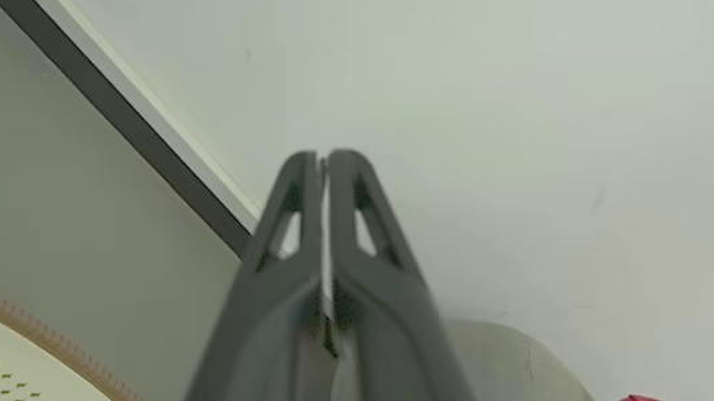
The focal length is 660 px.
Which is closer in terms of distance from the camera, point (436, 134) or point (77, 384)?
point (77, 384)

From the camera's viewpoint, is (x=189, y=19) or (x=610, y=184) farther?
(x=610, y=184)

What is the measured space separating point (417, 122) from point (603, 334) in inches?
16.45

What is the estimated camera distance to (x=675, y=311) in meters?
0.881

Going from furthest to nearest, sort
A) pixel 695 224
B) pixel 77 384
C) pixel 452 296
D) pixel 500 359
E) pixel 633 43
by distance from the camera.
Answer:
pixel 452 296, pixel 695 224, pixel 500 359, pixel 633 43, pixel 77 384

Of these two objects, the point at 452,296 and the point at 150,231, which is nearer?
the point at 150,231

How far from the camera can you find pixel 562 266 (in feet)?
2.786

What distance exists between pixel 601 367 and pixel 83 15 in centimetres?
82.0

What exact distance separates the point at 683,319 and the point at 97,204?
73.6 centimetres

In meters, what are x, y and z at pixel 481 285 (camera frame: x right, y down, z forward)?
(0.159, 0.107, 0.885)

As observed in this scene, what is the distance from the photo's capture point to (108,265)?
68.9 cm

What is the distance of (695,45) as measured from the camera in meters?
0.640

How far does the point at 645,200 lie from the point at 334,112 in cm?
36.6

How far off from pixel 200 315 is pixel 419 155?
12.52 inches

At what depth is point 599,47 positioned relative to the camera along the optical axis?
0.649 metres

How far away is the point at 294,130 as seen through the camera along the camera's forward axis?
745 mm

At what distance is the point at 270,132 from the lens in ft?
2.462

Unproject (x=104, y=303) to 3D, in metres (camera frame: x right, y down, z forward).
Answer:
(-0.256, 0.104, 0.667)

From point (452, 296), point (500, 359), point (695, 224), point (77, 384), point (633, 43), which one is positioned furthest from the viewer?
point (452, 296)

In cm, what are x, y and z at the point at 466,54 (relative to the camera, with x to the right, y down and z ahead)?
(11.1, -14.9, 66.5)

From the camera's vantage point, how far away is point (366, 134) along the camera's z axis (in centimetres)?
73.8

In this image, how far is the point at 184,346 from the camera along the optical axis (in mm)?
748

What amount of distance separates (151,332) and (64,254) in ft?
0.430
